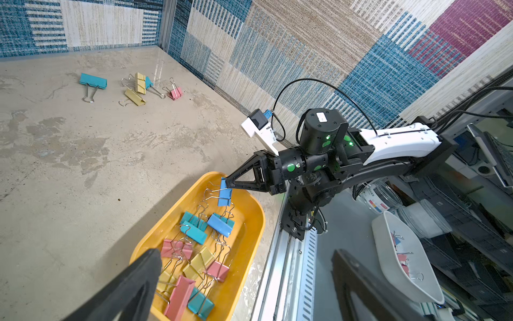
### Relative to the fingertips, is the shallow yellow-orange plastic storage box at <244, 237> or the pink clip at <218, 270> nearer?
Should be the pink clip.

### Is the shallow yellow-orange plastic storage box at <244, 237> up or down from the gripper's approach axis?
Shift down.

